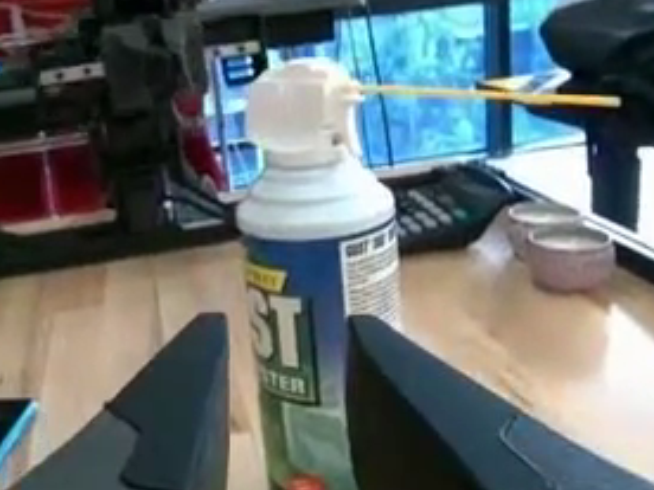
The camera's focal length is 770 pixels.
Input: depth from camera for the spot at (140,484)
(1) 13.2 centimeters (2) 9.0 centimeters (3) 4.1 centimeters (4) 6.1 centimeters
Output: 4
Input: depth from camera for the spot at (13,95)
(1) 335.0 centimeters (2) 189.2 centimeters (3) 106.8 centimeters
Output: 3
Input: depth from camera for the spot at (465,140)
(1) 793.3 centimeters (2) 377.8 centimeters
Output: 2
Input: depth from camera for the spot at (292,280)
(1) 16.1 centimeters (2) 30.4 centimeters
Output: 2
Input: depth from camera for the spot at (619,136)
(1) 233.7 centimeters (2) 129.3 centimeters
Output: 2
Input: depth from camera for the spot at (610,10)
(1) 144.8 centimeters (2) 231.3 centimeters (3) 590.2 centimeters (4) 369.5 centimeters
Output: 1
